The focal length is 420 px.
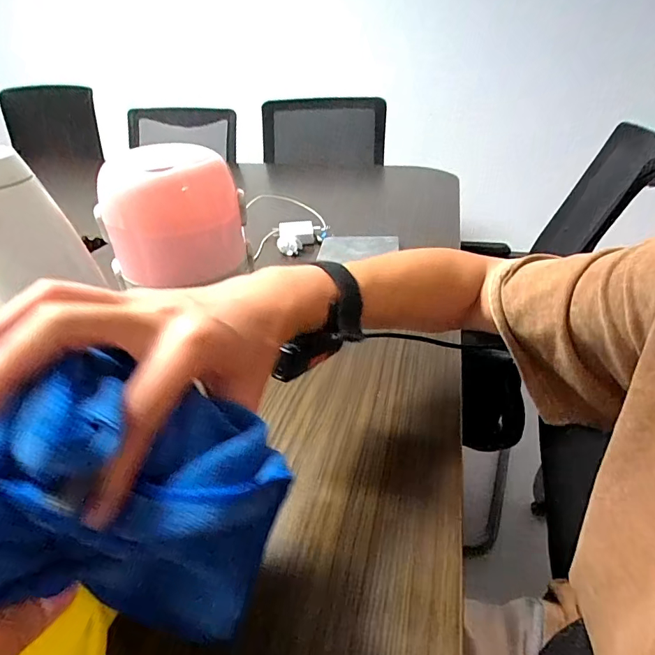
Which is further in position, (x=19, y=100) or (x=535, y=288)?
(x=19, y=100)

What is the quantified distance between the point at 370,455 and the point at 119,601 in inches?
9.19

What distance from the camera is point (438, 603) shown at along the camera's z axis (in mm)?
293

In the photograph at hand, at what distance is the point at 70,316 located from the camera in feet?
0.61

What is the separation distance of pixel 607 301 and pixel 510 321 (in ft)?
0.27

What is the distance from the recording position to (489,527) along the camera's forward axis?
1.12 meters

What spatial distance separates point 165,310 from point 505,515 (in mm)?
1293

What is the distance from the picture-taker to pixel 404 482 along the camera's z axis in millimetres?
382

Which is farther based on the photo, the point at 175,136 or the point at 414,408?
the point at 175,136

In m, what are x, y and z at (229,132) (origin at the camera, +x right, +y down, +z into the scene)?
(-0.359, -0.714, 1.543)

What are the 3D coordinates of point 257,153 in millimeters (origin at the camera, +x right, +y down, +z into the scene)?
(-316, -781, 1899)

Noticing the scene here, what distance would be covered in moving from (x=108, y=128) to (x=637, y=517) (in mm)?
1943

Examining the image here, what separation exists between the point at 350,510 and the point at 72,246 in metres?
0.33

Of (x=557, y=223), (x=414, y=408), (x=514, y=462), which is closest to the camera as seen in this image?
(x=414, y=408)

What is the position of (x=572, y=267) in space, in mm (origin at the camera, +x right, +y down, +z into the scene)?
(182, -45, 313)

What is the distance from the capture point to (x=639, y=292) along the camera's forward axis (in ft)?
0.84

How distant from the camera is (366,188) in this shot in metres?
1.35

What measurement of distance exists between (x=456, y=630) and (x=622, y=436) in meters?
0.17

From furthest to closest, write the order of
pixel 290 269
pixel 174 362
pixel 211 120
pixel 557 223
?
pixel 211 120
pixel 557 223
pixel 290 269
pixel 174 362

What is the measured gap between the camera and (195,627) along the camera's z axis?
0.25 meters

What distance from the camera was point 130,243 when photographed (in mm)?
492

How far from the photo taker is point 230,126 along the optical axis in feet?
5.07
